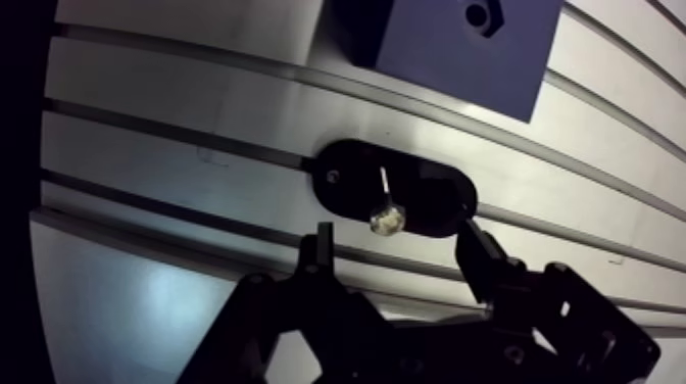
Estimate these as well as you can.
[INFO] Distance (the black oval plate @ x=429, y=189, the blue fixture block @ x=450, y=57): 9.6 centimetres
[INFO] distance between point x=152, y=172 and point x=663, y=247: 43.5 centimetres
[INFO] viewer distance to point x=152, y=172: 22.5 centimetres
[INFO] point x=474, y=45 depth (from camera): 14.3 centimetres
